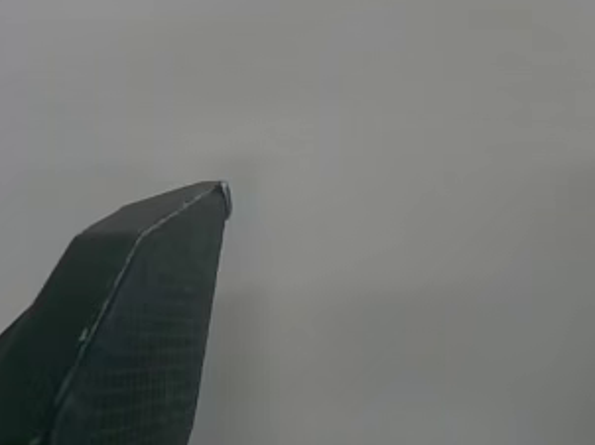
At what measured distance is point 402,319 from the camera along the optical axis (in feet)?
0.357

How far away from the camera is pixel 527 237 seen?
0.112 m

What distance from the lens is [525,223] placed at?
0.368 feet

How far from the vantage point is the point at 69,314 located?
0.223 feet

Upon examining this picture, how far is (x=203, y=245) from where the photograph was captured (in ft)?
0.309

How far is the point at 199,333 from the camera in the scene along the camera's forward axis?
0.092 meters

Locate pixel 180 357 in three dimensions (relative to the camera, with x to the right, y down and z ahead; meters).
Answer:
(-0.012, 0.014, 0.084)

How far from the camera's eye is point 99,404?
0.066 metres

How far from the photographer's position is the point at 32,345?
66mm

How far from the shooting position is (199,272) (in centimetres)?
9.2
